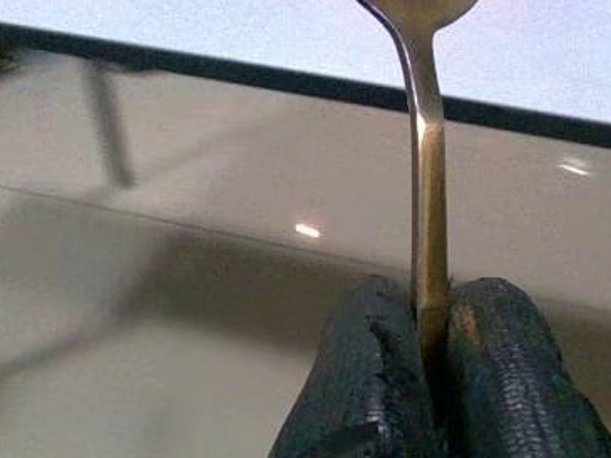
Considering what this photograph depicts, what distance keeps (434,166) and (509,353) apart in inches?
1.63

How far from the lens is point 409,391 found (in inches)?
2.64

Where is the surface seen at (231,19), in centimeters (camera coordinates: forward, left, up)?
(43.9, 4.6, 13.3)

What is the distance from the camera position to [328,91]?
39.2cm

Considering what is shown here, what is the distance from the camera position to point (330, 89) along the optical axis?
15.35 inches

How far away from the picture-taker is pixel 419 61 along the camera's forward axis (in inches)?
4.40

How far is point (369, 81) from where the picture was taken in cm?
37.8

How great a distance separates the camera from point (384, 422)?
6.1 cm

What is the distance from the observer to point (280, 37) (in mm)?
418

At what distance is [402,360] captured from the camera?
71mm

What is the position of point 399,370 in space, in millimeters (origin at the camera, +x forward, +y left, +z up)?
(69, -10, -15)

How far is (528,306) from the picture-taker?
8.3cm

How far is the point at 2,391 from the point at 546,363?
1.059 m

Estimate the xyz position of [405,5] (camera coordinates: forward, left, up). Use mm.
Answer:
(113, -17, 37)

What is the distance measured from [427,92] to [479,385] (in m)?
0.056
